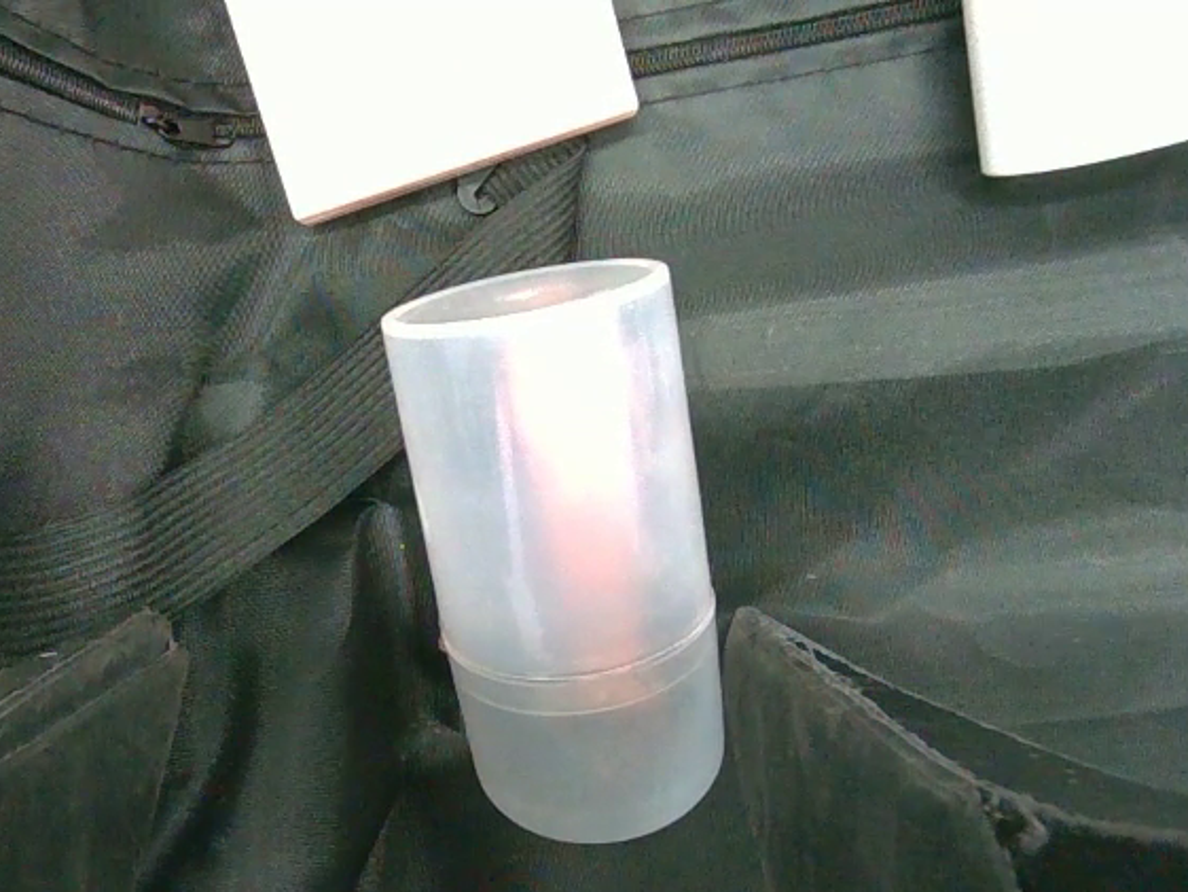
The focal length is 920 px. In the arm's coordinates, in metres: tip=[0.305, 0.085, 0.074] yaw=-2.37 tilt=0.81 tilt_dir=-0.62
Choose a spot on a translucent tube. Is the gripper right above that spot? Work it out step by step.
Translucent tube: at (536, 369)
Going straight down, the gripper lands at: (456, 612)
Error right in the picture ≈ 0.015 m
Error up in the picture ≈ 0.041 m
Picture right, in the arm's axes = (cos(yaw), sin(yaw)) = (cos(-2.37), sin(-2.37)) = (-0.717, -0.697)
Picture up, in the arm's axes = (-sin(yaw), cos(yaw)) = (0.697, -0.717)
Move = error right × picture right + error up × picture up = 0.015 × (-0.717, -0.697) + 0.041 × (0.697, -0.717) = (0.018, -0.040) m
Goal = tip + move = (0.305, 0.085) + (0.018, -0.040) = (0.323, 0.045) m
Distance to move = √(0.018² + (-0.040)²) = 0.044 m
Lined up (within 0.02 m)? 0.044 ≥ 0.02, so no
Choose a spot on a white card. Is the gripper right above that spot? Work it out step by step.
White card: at (414, 90)
Going straight down, the gripper lands at: (456, 612)
Error right in the picture ≈ -0.017 m
Error up in the picture ≈ 0.102 m
Picture right, in the arm's axes = (cos(yaw), sin(yaw)) = (cos(-2.37), sin(-2.37)) = (-0.717, -0.697)
Picture up, in the arm's axes = (-sin(yaw), cos(yaw)) = (0.697, -0.717)
Move = error right × picture right + error up × picture up = -0.017 × (-0.717, -0.697) + 0.102 × (0.697, -0.717) = (0.083, -0.061) m
Goal = tip + move = (0.305, 0.085) + (0.083, -0.061) = (0.388, 0.024) m
Distance to move = √(0.083² + (-0.061)²) = 0.103 m
Lined up (within 0.02 m)? 0.103 ≥ 0.02, so no
